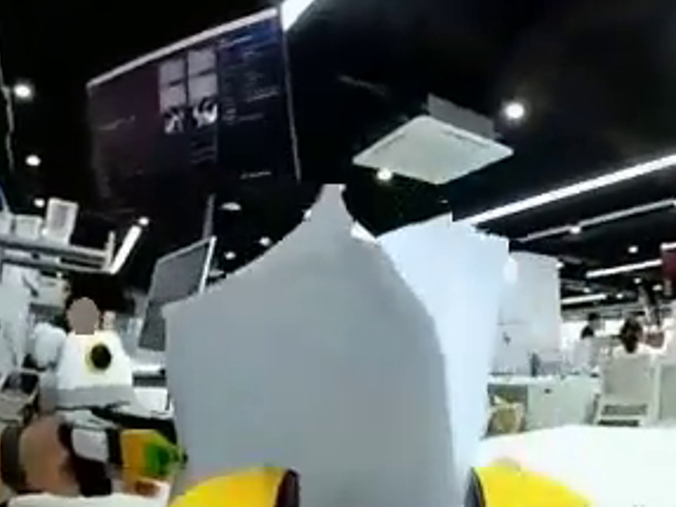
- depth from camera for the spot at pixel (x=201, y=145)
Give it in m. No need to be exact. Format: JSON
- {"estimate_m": 1.0}
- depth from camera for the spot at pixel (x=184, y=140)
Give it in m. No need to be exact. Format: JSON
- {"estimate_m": 1.0}
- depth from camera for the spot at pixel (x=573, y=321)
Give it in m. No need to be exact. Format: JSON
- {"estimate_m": 5.5}
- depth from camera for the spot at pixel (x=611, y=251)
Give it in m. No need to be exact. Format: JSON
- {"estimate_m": 5.4}
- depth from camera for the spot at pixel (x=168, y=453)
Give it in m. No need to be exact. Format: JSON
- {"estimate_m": 0.3}
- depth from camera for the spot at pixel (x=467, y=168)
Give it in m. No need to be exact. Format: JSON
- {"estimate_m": 3.9}
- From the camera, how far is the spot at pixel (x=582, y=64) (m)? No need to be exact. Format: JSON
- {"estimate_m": 3.0}
